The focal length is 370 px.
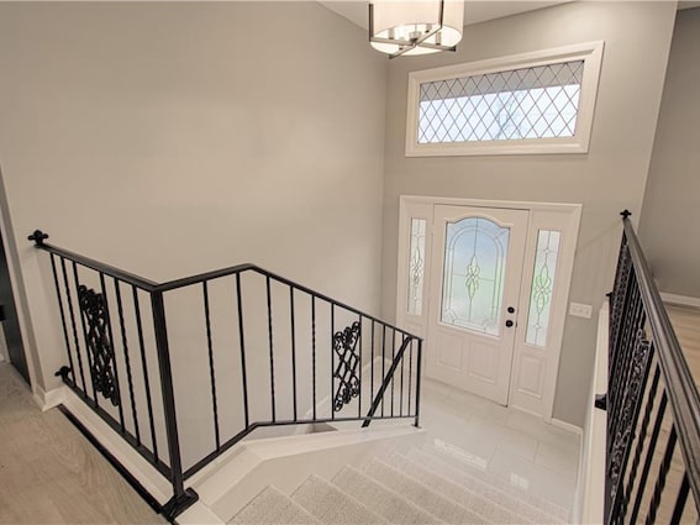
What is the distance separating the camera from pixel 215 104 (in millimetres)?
2528

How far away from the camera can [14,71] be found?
171cm

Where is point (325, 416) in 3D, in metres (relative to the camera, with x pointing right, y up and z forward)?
(-0.26, -1.70, 4.08)

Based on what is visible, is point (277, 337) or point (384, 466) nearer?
point (384, 466)

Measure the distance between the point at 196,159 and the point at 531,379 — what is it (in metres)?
3.83

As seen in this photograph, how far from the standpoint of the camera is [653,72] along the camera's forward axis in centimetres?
287

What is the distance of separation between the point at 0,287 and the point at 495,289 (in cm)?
399

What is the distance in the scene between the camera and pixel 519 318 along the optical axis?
12.7 feet

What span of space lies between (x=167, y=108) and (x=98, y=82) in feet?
1.21

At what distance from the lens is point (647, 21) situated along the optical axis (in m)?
2.84

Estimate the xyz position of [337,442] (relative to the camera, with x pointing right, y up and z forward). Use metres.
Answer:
(-0.07, -1.15, 2.36)

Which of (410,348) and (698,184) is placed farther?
(410,348)

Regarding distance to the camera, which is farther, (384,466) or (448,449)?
(448,449)

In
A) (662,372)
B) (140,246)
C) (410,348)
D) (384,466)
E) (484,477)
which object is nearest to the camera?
(662,372)

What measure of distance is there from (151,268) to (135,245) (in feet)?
0.56

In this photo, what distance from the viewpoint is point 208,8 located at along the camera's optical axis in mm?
2385

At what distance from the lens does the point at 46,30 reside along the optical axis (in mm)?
1776

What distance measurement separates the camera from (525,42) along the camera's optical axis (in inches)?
133

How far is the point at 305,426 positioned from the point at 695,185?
4.36 meters

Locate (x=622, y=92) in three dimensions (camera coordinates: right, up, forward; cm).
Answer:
(230, 144, 302)

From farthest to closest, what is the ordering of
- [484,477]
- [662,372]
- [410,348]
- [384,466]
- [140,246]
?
[410,348]
[484,477]
[384,466]
[140,246]
[662,372]

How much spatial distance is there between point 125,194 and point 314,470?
1.89m

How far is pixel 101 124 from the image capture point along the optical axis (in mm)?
2015
